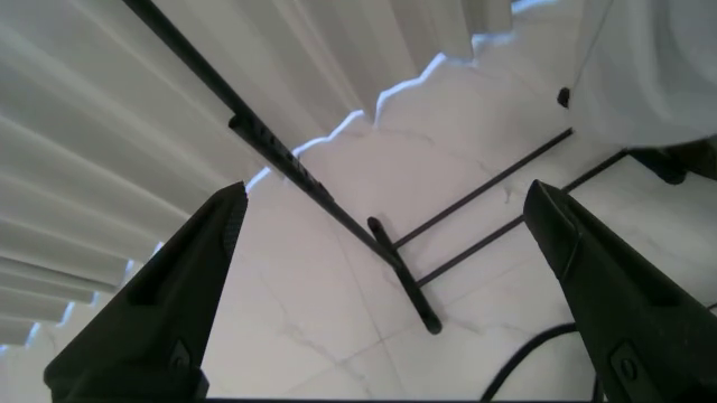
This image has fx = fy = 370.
Q1. What's the distance from my viewpoint to pixel (232, 318)?
A1. Roughly 1.26 m.

Q2. Find which of pixel (306, 110) and pixel (690, 196) lies farther from the camera.
A2. My answer is pixel (306, 110).

Q3. Which object has the greater depth, pixel (362, 96) or pixel (154, 102)?
A3. Pixel (362, 96) lies farther out.

